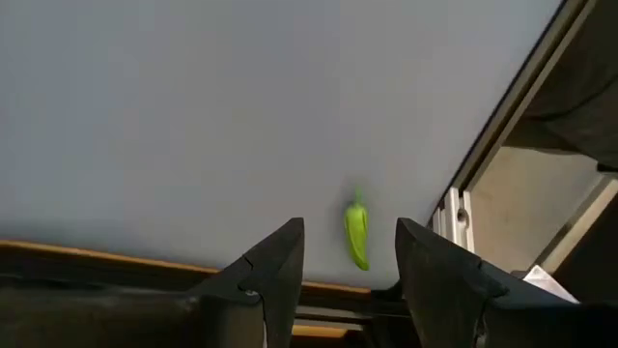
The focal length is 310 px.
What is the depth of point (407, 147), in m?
0.207
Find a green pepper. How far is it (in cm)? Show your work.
Location: (356, 235)
Endpoints: (355, 190), (357, 265)
Apparent size = √((357 − 355)² + (265 − 190)²) = 75 px
Real size ≈ 5.5 cm
Distance from the camera = focal length × real size ÷ apparent size = 310 × 5.5 ÷ 75 = 22.7 cm
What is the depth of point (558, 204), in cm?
127.8
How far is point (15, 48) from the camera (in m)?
0.129
